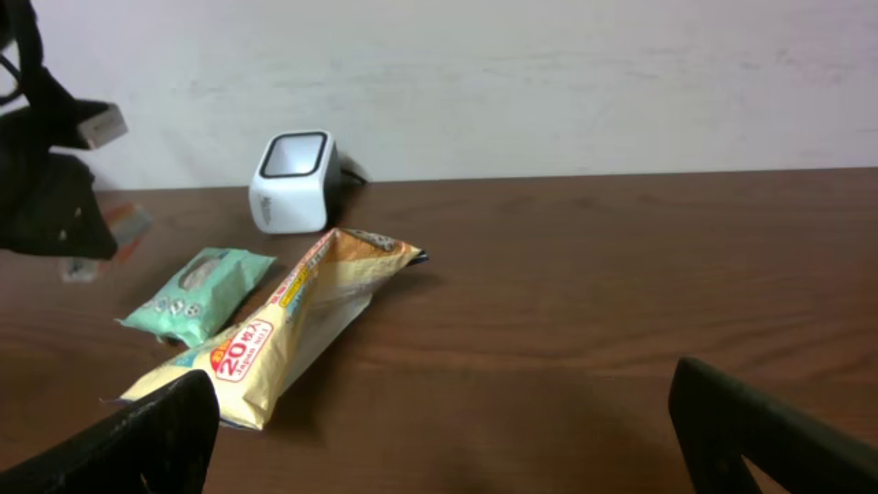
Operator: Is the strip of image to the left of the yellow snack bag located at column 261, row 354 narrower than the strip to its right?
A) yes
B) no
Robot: A
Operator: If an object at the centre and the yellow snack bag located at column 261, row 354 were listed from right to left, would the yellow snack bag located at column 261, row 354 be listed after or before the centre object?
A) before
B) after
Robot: B
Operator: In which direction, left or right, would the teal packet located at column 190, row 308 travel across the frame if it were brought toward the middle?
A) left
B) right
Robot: B
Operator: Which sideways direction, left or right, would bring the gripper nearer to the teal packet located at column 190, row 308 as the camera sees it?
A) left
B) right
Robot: A
